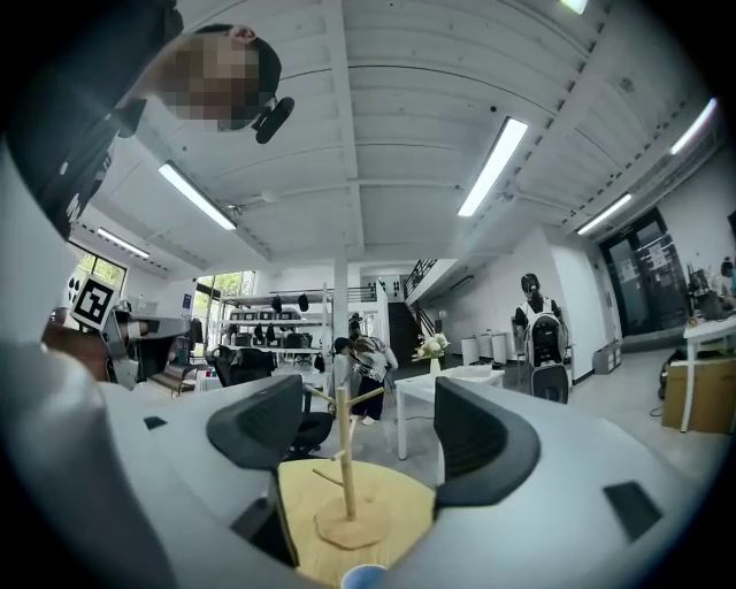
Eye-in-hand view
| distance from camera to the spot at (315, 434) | 1046 mm |
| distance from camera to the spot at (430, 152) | 1456 mm |
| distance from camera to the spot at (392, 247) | 3233 mm |
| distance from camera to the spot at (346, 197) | 2091 mm |
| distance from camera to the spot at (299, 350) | 2363 mm |
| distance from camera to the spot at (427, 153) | 1475 mm |
